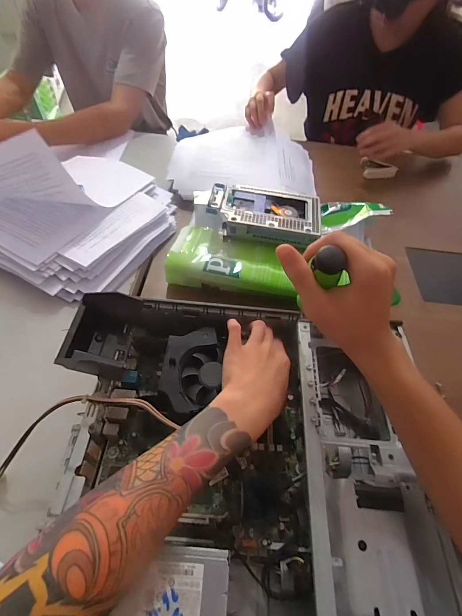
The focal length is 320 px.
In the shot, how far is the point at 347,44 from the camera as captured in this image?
91.2 centimetres

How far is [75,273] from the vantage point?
20.05 inches

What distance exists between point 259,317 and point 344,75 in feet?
3.15

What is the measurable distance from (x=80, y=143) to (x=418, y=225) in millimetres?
1099

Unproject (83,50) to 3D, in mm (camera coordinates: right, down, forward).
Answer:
(-438, -768, 940)

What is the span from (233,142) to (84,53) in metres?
0.60

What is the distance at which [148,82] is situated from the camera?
88.8 cm

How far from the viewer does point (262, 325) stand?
15.68 inches

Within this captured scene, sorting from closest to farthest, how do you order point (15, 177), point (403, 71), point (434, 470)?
point (434, 470), point (15, 177), point (403, 71)

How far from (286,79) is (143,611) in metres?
1.27

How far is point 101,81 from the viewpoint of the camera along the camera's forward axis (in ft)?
3.21

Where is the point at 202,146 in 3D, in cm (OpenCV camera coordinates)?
(-6.9, -38.6, 75.5)

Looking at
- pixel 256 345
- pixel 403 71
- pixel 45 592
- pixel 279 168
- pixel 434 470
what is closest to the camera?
pixel 45 592

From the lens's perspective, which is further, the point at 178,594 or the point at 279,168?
the point at 279,168

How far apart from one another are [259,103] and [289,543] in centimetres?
90.2

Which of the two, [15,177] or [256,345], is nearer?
[256,345]

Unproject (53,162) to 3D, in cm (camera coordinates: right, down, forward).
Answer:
(-27.7, -22.8, 49.3)

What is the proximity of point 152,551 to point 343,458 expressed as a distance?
0.25m

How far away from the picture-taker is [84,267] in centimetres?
49.9

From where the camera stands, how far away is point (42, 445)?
1.247ft

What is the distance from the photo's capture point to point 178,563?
10.11 inches

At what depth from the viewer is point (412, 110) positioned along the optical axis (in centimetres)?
92.6

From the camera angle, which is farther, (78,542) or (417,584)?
(417,584)
